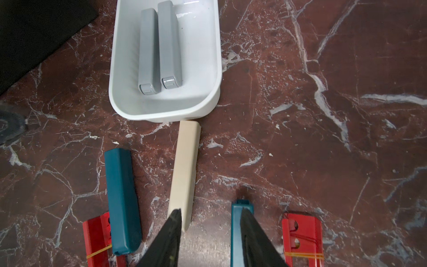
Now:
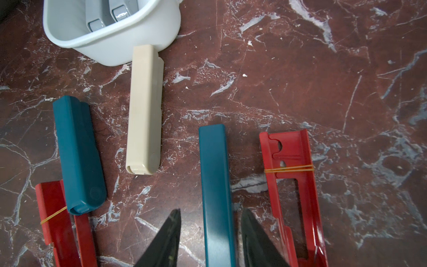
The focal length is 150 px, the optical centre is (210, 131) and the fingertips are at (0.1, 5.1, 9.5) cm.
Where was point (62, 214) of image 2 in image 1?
[104, 251]
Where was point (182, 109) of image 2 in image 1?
[214, 173]
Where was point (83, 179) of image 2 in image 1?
[127, 226]
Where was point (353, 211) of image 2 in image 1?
out of view
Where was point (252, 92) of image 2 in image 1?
[276, 171]
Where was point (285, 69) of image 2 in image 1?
[306, 157]
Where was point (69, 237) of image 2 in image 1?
out of view
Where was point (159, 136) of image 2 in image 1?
[192, 194]
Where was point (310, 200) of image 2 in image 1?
out of view
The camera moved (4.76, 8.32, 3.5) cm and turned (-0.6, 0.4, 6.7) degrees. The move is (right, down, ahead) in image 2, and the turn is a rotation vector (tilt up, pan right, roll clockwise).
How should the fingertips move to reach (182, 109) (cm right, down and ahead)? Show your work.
In image 1: (214, 173)
Lens distortion: small, but non-square pixels can throw off triangulation
Depth by eye ≈ 19.5 cm
Right of the camera ≈ -3.6 cm
Down from the camera ≈ -2.7 cm
From the fingertips = (right, down, depth) − fingertips = (-3.6, -2.7, 19.5) − (0.1, 5.1, 9.5) = (-3.7, -7.8, 10.0) cm
Between the fingers? no
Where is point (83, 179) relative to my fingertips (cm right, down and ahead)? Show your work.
In image 1: (127, 226)
Lens distortion: small
Without the rotation = (127, 226) rotated by (0.6, -0.4, -6.7) degrees = (138, 233)
Disparity in x = 138 − 83 = 55 px
Pixels from centre = 138 − 210 = -72 px
Depth = (focal length × move right − pixels from centre × move ahead) / disparity = (150 × 4.76 − (-72) × 3.5) / 55 = (714 − (-252)) / 55 = 966 / 55 = 17.6 cm
Right of the camera ≈ -14.9 cm
Down from the camera ≈ 5.2 cm
From the fingertips = (right, down, depth) − fingertips = (-14.9, 5.2, 17.6) − (0.1, 5.1, 9.5) = (-15.0, 0.1, 8.1) cm
Between the fingers? no
